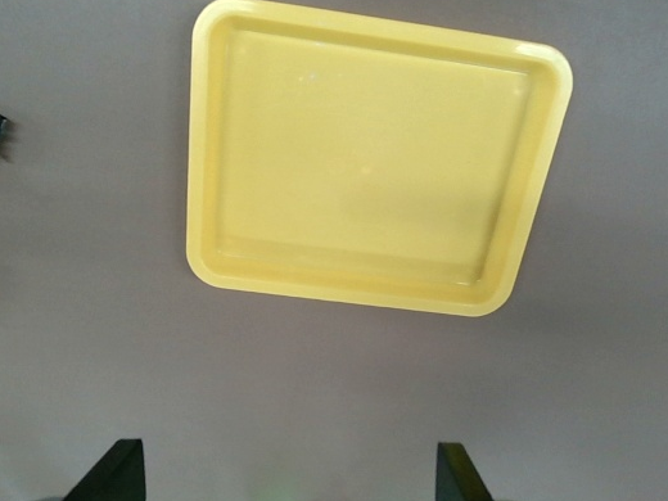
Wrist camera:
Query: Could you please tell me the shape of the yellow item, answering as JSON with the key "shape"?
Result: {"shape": "rectangular with rounded corners"}
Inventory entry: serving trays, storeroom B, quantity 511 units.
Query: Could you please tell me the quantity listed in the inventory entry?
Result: 511 units
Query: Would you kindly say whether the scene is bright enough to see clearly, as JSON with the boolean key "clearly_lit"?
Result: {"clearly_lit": true}
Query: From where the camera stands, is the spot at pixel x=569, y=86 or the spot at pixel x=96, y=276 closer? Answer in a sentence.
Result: It's the spot at pixel x=569, y=86.
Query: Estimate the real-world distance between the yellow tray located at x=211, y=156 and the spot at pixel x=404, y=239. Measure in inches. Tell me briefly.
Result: About 8.2 inches apart.
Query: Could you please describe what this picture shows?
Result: An empty yellow tray with rounded corners rests on a plain grey surface, with the dark tips of a gripper visible at the bottom edge.
